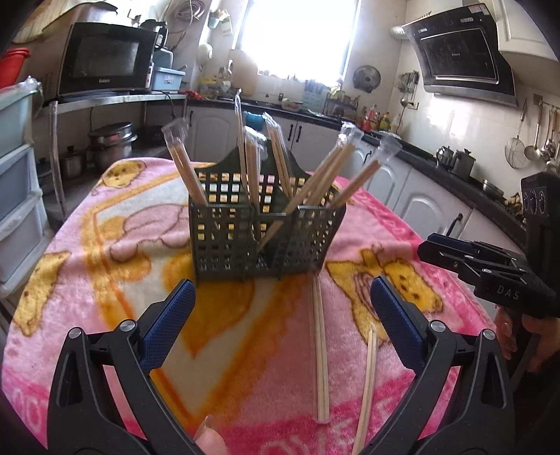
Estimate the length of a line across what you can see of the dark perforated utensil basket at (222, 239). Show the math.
True span ~ 14.6 cm
Edge pixels: (264, 161), (270, 276)
Span in the image = sqrt((270 - 264)**2 + (276 - 161)**2) = 115 px
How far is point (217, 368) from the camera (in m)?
0.159
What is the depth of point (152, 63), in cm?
71.8
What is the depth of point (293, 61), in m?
1.684
